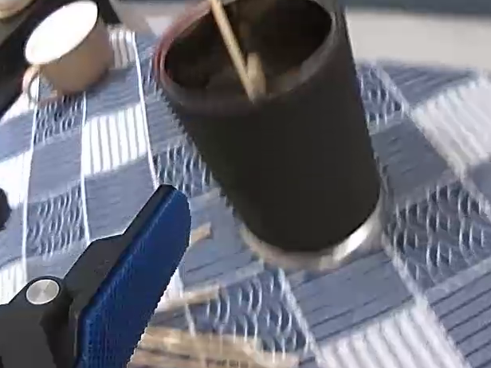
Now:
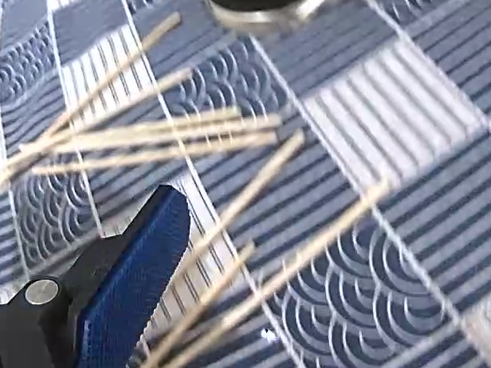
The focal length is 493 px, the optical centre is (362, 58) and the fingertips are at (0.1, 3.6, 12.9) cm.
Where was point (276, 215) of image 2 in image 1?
out of view
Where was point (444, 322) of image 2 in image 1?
out of view
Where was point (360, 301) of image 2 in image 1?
out of view
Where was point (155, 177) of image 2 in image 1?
out of view
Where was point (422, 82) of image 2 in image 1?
[430, 348]
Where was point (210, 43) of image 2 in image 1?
[238, 266]
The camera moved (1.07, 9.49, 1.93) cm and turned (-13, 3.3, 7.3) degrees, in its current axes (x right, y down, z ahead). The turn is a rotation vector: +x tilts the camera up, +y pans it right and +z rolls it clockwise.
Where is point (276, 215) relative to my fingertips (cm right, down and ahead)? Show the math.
In image 1: out of view, so can't triangulate
Depth ≈ 24.7 cm
Right of the camera ≈ -4.6 cm
Down from the camera ≈ 8.2 cm
From the fingertips = (right, down, depth) − fingertips = (-4.6, 8.2, 24.7) − (0.1, 3.6, 12.9) = (-4.7, 4.6, 11.8) cm
Is that point where the fingertips would close? no
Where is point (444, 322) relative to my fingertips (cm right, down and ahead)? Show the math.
In image 1: out of view, so can't triangulate
Depth ≈ 20.1 cm
Right of the camera ≈ 3.7 cm
Down from the camera ≈ 12.1 cm
From the fingertips = (right, down, depth) − fingertips = (3.7, 12.1, 20.1) − (0.1, 3.6, 12.9) = (3.6, 8.5, 7.2) cm
Is that point where the fingertips would close? no
